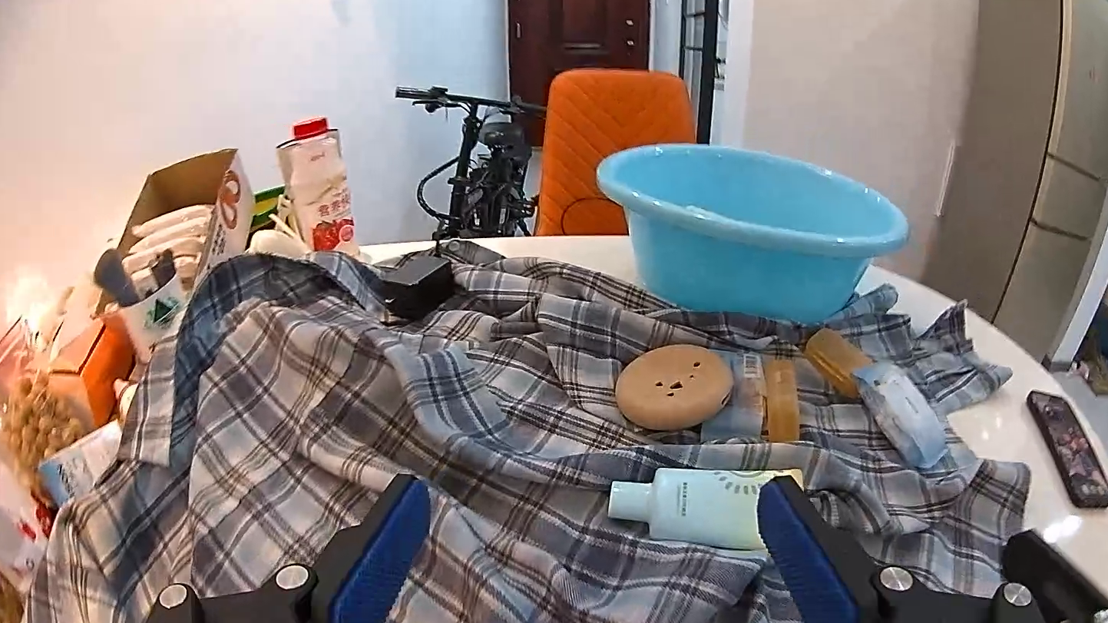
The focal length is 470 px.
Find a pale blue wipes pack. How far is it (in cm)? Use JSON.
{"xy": [903, 412], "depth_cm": 28.6}
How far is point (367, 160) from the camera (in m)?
1.325
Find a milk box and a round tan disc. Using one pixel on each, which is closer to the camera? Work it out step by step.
Milk box: at (319, 193), depth ≈ 40.8 cm
Round tan disc: at (673, 387), depth ≈ 31.1 cm
Depths: 31.1 < 40.8
Closer: round tan disc
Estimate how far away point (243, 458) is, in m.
0.233
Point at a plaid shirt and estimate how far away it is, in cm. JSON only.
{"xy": [442, 447], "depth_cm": 28.5}
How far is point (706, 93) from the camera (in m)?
2.157
